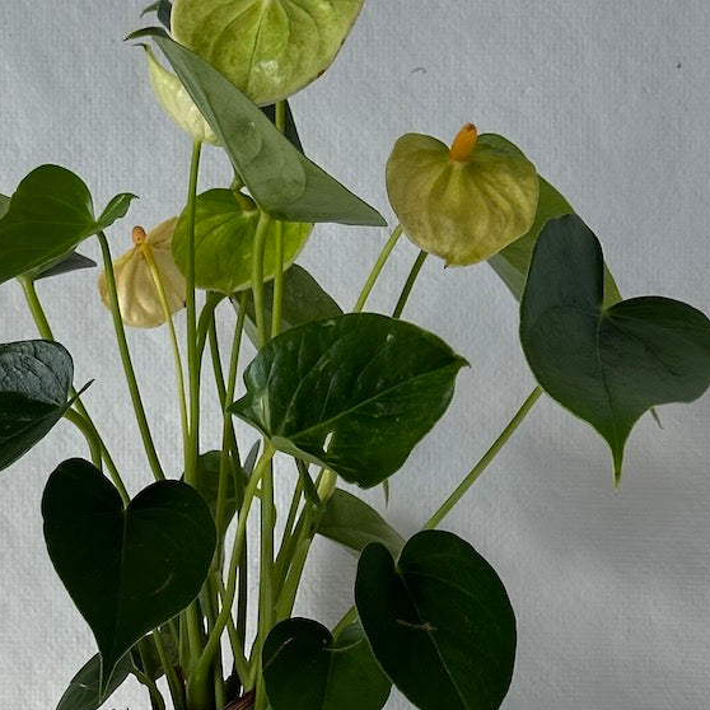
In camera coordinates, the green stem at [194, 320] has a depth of 77.6 cm.
